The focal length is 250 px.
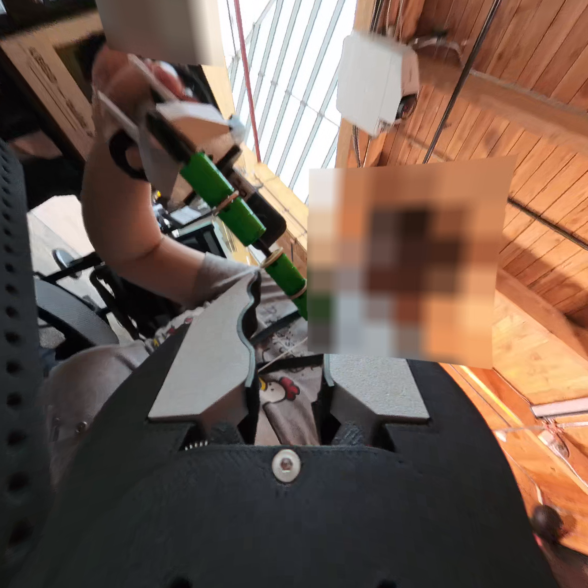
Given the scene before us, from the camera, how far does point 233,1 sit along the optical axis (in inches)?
194.39

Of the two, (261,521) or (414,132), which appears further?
(414,132)

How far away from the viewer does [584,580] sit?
2707 mm

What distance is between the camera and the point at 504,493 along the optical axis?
49 millimetres

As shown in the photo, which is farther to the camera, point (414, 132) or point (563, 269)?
point (414, 132)

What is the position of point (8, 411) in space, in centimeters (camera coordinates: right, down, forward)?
(-14.8, 6.1, 12.8)

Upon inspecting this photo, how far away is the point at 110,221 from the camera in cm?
30.5

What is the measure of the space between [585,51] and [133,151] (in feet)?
8.96

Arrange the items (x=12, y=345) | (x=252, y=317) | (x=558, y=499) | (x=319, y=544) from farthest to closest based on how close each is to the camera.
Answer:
1. (x=558, y=499)
2. (x=12, y=345)
3. (x=252, y=317)
4. (x=319, y=544)

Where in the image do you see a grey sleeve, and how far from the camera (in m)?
(222,277), 0.407 m

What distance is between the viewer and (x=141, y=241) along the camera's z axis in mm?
346

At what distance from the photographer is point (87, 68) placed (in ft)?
0.58

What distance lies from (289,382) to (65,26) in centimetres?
67.4

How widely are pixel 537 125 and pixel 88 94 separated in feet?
8.03

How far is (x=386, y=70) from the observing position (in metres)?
1.75

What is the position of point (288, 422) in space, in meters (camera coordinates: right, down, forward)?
(-0.007, 0.156, 0.299)

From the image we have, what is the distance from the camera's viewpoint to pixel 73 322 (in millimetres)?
436

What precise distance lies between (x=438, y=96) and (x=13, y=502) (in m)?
3.26
